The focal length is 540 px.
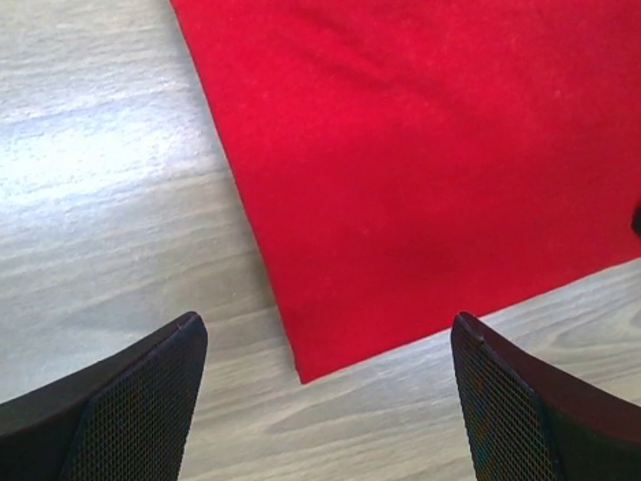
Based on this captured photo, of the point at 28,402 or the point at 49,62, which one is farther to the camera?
the point at 49,62

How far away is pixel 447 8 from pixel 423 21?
1.2cm

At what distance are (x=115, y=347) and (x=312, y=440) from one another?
3.74 inches

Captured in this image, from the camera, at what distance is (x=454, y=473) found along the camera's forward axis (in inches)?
10.06

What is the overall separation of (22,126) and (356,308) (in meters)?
0.148

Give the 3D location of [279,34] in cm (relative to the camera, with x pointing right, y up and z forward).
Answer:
(-1.6, 8.0, 21.1)

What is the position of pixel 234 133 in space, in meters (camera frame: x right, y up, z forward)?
(-0.033, 0.042, 0.212)

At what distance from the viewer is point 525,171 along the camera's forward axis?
0.239 metres

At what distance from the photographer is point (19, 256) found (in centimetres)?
21.1

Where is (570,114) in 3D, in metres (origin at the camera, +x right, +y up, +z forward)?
(0.115, 0.058, 0.240)

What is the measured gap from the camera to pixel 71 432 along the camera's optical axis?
8.0cm

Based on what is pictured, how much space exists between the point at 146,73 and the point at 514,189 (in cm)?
16.3

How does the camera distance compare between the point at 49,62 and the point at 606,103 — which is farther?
the point at 606,103

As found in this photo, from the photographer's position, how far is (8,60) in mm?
203

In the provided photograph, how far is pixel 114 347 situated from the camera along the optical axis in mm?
221

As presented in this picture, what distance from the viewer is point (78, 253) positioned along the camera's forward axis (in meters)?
0.215

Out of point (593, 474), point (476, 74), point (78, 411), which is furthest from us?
point (476, 74)

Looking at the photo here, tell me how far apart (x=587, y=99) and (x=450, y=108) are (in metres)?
0.069

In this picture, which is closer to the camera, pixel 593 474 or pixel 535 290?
pixel 593 474

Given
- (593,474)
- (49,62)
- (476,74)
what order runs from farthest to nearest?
(476,74), (49,62), (593,474)

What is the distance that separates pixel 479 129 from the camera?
23.2 cm

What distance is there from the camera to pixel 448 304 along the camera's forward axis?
0.240m

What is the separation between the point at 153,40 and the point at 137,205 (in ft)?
0.210
